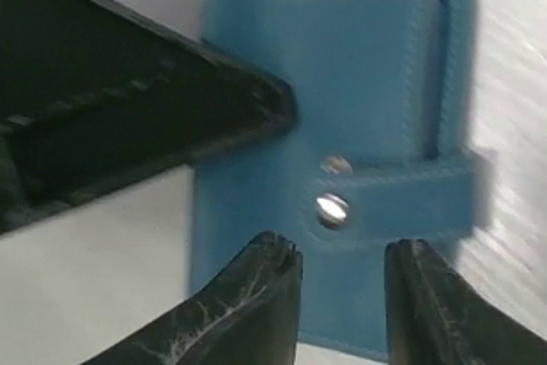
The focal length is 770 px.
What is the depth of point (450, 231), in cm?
20.3
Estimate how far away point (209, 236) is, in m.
0.25
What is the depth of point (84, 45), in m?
0.19
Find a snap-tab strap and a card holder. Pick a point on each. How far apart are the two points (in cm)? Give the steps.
Snap-tab strap: pixel (386, 201), depth ≈ 20.2 cm
Card holder: pixel (331, 71), depth ≈ 21.3 cm
Gap in the image plane ≈ 3.8 cm
Depth gap = 21.3 - 20.2 = 1.1 cm
Distance = √(gap in the image plane² + depth gap²) = √(3.8² + 1.1²) = 4.0 cm
